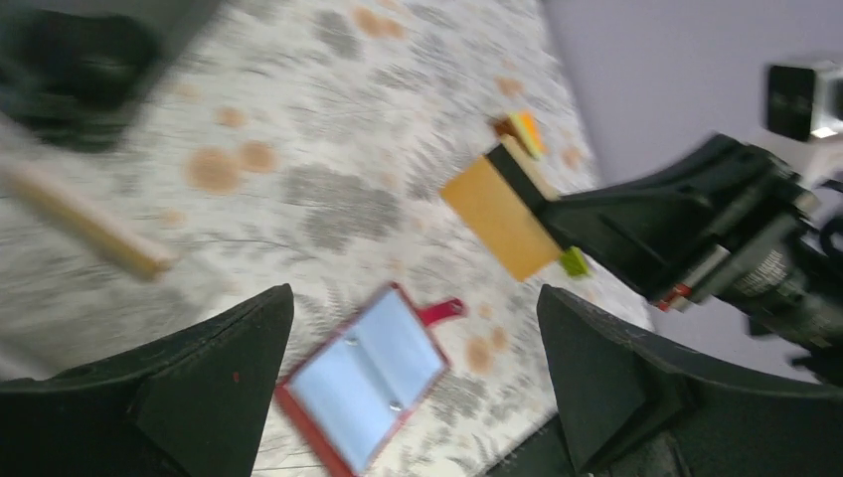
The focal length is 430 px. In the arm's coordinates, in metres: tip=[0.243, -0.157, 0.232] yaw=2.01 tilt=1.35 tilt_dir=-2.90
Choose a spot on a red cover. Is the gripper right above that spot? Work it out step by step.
Red cover: pixel (448, 308)
Going straight down, the gripper lands at: (216, 362)
Offset right in the picture ≈ 0.206 m
Offset up in the picture ≈ 0.069 m
Picture right, in the arm's axes = (cos(yaw), sin(yaw)) = (cos(2.01), sin(2.01)) = (-0.425, 0.905)
Picture up, in the arm's axes = (-sin(yaw), cos(yaw)) = (-0.905, -0.425)
Move = offset right × picture right + offset up × picture up = 0.206 × (-0.425, 0.905) + 0.069 × (-0.905, -0.425) = (-0.150, 0.157) m
Goal = tip + move = (0.243, -0.157) + (-0.150, 0.157) = (0.093, 0.000) m
Length of the move = √((-0.150)² + 0.157²) = 0.217 m
Lined up (within 0.02 m)? 0.217 ≥ 0.02, so no
